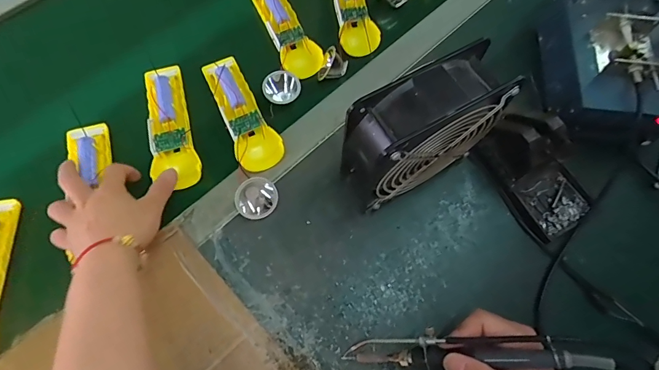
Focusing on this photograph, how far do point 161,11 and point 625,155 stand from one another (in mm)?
677

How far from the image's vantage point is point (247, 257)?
0.406 metres

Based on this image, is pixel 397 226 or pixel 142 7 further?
pixel 142 7

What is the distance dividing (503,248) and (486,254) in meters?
0.019

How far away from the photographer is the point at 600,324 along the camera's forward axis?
0.379m

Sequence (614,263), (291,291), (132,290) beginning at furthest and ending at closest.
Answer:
(614,263) → (291,291) → (132,290)

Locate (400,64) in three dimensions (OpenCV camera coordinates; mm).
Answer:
(84, -143, 463)

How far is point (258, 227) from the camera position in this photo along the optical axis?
0.417 m

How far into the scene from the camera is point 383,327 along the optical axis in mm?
378

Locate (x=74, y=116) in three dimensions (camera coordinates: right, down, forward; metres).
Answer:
(-0.337, -0.091, 0.522)

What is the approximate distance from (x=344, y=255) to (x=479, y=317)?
0.140 metres

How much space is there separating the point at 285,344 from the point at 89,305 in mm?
169

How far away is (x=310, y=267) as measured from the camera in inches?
15.78

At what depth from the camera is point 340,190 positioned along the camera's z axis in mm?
432

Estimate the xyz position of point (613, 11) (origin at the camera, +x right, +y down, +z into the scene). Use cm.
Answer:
(26.1, -15.9, 35.5)

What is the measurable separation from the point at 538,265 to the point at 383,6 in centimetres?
36.4

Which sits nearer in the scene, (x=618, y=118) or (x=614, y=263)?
(x=618, y=118)

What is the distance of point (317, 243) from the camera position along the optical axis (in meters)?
0.409

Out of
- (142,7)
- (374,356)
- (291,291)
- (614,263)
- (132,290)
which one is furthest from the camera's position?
(142,7)

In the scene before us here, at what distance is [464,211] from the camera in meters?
0.421

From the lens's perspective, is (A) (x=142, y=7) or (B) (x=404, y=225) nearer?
(B) (x=404, y=225)

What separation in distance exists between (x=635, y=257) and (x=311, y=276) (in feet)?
1.268

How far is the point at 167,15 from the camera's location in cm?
64.6
